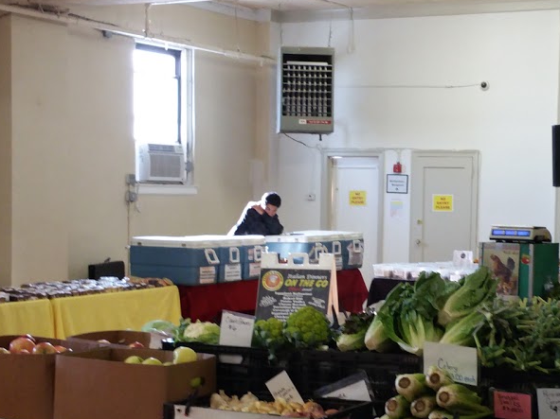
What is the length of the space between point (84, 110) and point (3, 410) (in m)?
6.96

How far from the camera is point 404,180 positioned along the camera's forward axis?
12001 mm

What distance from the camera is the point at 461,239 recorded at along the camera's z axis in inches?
459

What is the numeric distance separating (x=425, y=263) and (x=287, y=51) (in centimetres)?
335

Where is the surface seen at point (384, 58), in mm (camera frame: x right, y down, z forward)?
(1199, -1734, 12195)

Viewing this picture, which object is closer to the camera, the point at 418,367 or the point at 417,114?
the point at 418,367

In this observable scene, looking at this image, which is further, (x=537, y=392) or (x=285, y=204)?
(x=285, y=204)

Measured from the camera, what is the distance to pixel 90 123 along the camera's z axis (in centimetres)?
1048

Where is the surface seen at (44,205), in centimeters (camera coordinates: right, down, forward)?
(-213, -3, 996)

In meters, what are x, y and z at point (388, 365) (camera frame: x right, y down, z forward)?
(0.35, 0.50, 3.37)

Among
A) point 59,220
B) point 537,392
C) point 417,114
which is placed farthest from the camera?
point 417,114

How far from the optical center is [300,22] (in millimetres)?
12738

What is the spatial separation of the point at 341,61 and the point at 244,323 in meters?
9.18

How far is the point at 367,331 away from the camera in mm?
3556

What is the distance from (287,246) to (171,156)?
2431 millimetres

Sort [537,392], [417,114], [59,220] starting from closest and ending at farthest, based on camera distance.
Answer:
[537,392], [59,220], [417,114]

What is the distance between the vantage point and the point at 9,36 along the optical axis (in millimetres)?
9567

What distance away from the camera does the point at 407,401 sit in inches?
118

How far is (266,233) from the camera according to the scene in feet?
34.9

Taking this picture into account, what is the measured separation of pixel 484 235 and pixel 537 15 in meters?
2.43

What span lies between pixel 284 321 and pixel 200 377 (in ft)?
1.41

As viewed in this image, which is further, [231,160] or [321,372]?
[231,160]

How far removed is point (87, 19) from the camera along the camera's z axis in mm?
10170
